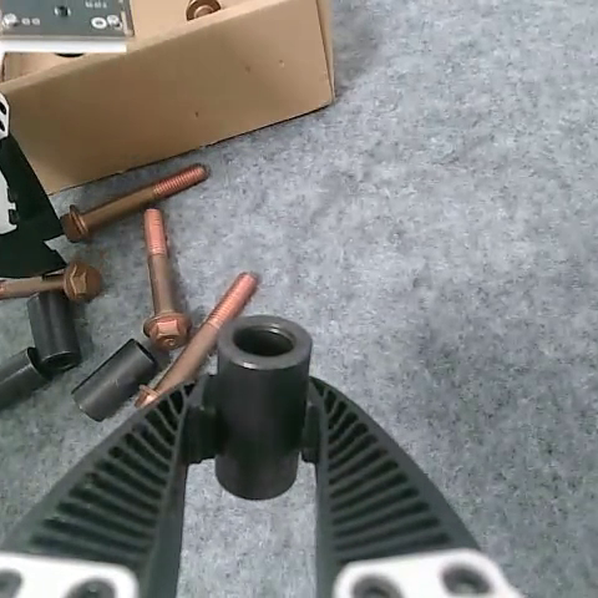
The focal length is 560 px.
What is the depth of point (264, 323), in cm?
12.6
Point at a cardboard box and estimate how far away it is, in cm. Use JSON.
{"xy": [233, 71], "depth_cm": 26.0}
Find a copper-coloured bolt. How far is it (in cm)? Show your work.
Position in the image: (81, 224)
Edges: (63, 230), (195, 164)
Apparent size = √((195 − 63)² + (230 − 164)²) = 148 px
Actual size ≈ 7.3 cm
Distance = focal length × actual size / apparent size = 560 × 7.3 / 148 = 27.6 cm
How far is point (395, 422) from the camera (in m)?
0.221
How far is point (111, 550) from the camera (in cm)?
7.9
